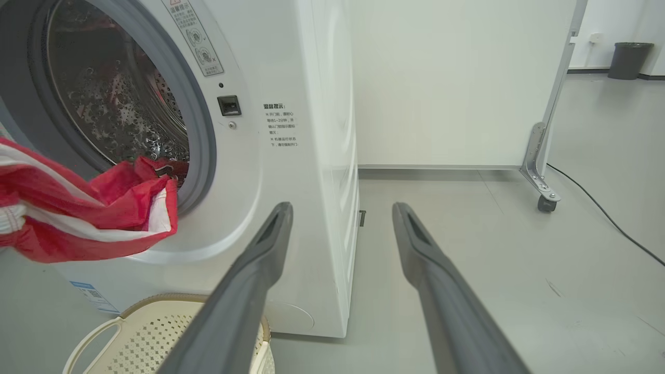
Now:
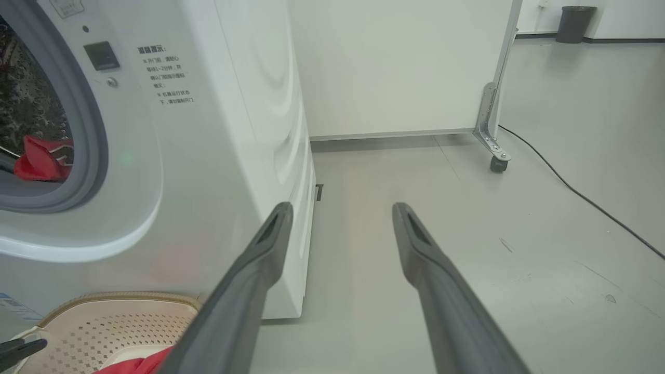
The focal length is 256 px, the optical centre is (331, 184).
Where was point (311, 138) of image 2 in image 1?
[360, 166]
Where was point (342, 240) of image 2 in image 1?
[385, 267]
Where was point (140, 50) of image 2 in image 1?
[265, 106]
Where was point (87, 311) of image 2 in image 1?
[161, 309]
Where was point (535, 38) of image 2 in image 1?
[585, 73]
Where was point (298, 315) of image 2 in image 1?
[343, 335]
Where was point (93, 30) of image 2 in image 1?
[227, 86]
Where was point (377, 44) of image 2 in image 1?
[428, 84]
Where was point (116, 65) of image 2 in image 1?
[239, 113]
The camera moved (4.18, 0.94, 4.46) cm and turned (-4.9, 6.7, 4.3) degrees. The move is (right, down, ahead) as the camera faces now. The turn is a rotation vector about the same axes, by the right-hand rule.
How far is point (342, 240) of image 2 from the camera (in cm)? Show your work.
Same point in image 1: (385, 267)
Lens distortion: small
With the camera's turn undone = (385, 267) rotated by (4.9, -6.7, -4.3) degrees = (358, 239)
Disparity in x = 358 - 342 = 16 px
Pixels from centre = 358 - 331 = 27 px
Depth = (focal length * move right - pixels from centre * move ahead) / disparity = (256 * 4.18 - 27 * 4.46) / 16 = (1070.08 - 120.42) / 16 = 949.66 / 16 = 59.4 cm
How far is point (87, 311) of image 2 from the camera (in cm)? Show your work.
Same point in image 1: (161, 309)
Lens distortion: too large to triangulate
Depth: about 36.6 cm
